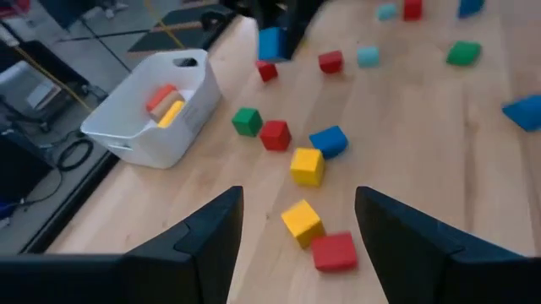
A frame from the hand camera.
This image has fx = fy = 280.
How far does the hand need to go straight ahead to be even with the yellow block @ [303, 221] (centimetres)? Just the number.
13
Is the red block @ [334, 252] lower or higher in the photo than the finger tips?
lower
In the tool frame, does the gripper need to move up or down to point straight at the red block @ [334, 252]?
down
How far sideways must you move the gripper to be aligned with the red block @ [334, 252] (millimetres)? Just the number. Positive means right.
45
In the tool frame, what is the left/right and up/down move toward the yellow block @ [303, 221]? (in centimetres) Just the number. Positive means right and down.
2, 10
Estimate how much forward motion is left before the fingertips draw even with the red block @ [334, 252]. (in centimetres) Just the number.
10
